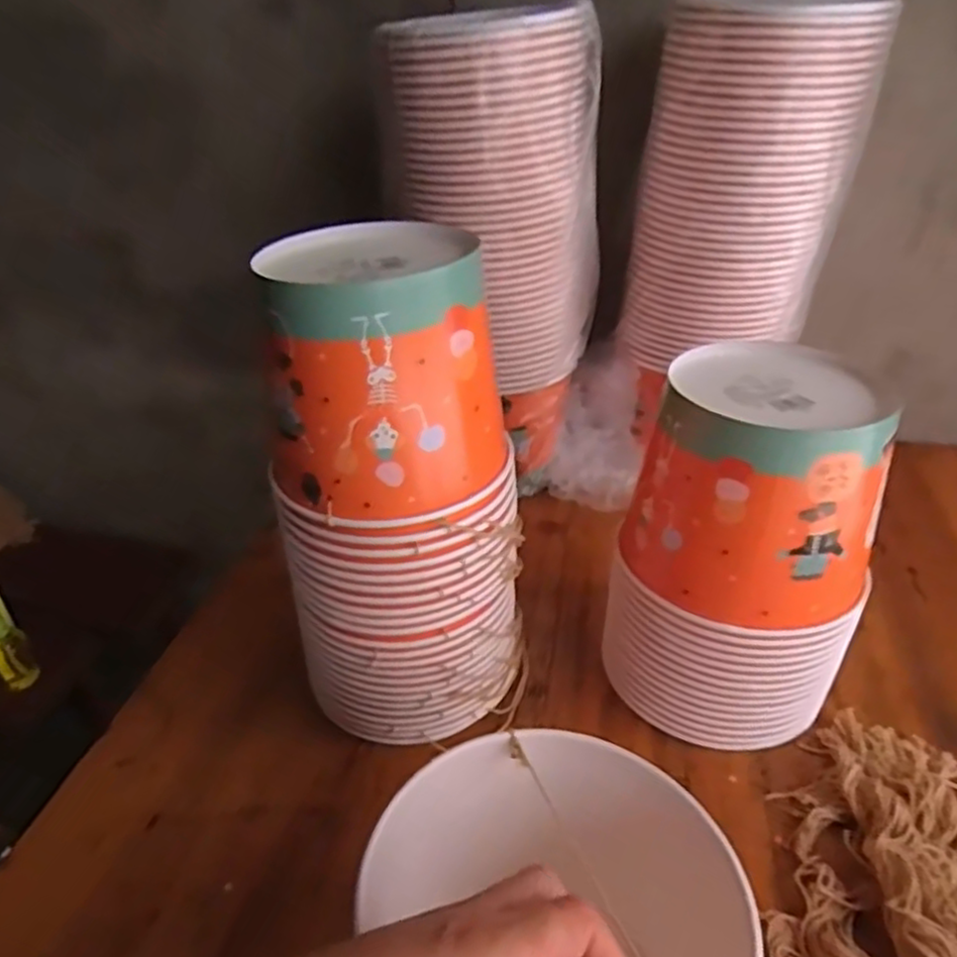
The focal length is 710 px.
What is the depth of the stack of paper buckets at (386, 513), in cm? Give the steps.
Opposite edges: (372, 222), (416, 744)
Physical size ≈ 35.2 cm
Size in the image = √((416 − 372)² + (744 − 222)²) = 524 px
Depth = focal length × physical size / size in the image = 710 × 35.2 / 524 = 47.7 cm
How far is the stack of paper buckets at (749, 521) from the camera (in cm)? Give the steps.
Opposite edges: (798, 344), (697, 744)
Physical size ≈ 28.2 cm
Size in the image = √((798 − 697)² + (744 − 344)²) = 413 px
Depth = focal length × physical size / size in the image = 710 × 28.2 / 413 = 48.5 cm
